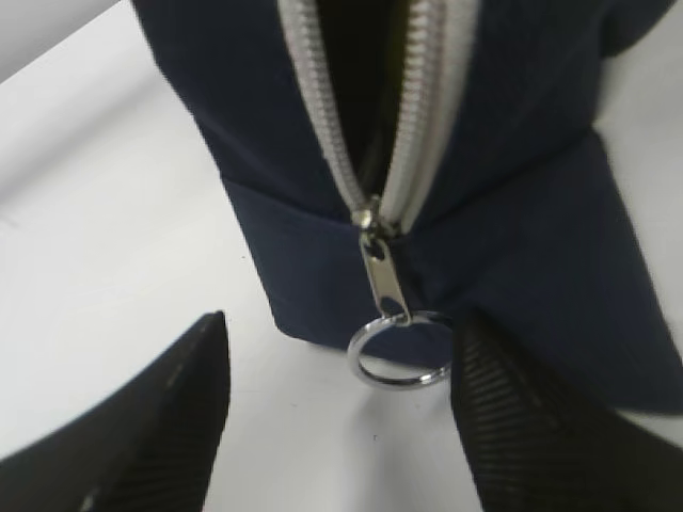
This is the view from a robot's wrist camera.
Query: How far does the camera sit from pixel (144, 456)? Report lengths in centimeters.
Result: Close to 7.1 cm.
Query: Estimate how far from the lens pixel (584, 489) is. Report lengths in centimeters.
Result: Around 6.1 cm.
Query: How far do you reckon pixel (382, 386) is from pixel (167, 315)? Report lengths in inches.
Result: approx 5.0 in
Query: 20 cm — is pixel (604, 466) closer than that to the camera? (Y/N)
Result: Y
